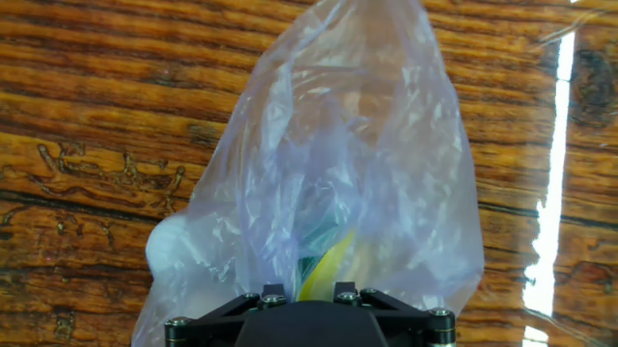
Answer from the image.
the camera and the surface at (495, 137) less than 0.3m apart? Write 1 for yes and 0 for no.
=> 0
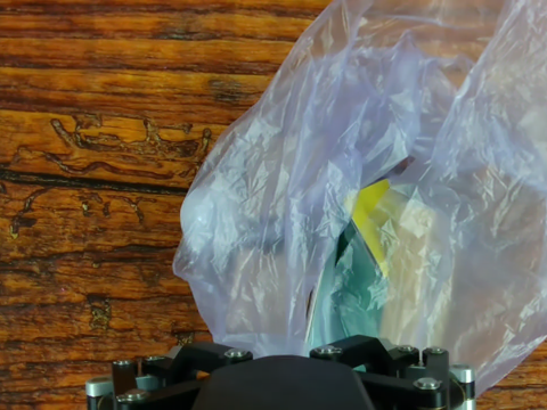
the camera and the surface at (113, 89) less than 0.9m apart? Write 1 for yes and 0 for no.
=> 1
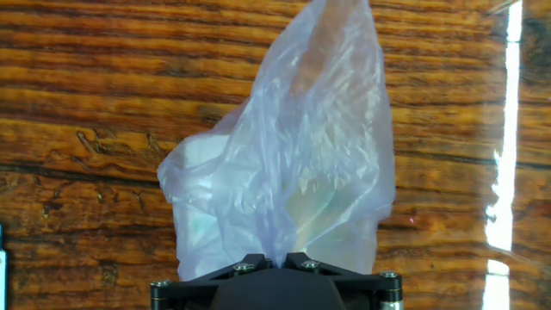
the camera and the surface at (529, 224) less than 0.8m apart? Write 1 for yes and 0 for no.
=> 1
